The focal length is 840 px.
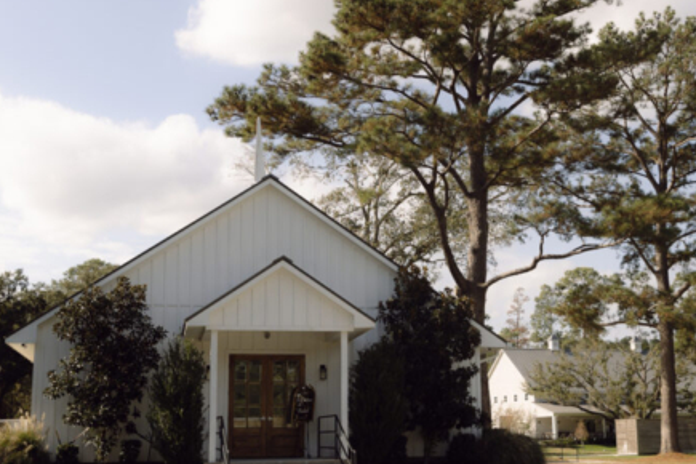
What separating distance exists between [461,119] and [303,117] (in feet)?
16.6

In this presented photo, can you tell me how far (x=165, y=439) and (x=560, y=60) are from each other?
14352 millimetres

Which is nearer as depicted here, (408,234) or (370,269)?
(370,269)

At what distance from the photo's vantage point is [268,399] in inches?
751

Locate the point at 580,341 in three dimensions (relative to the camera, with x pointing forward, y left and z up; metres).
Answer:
(40.33, -11.17, -5.27)

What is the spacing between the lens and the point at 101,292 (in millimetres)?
18136

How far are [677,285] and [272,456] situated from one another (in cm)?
1635

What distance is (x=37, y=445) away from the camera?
17.4m

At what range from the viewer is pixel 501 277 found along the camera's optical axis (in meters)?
23.6

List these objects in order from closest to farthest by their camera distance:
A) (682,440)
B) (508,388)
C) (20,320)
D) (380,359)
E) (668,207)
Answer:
(380,359) → (668,207) → (682,440) → (20,320) → (508,388)

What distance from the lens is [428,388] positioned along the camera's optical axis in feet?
61.6

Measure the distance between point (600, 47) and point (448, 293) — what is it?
26.7 ft

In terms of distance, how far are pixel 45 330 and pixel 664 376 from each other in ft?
67.4

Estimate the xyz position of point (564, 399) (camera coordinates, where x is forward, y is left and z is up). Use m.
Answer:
(41.07, -10.56, -8.16)

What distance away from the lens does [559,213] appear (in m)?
23.3

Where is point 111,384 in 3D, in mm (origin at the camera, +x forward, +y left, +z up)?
(17343, 4814, -3102)

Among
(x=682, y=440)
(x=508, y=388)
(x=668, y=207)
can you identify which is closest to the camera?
(x=668, y=207)

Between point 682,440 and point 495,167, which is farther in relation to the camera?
point 682,440

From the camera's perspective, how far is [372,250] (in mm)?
20280

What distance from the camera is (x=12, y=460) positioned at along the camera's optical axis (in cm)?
1674

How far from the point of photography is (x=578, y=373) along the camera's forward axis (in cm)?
3968

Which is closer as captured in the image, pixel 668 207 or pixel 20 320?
pixel 668 207

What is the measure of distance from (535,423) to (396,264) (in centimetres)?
3469
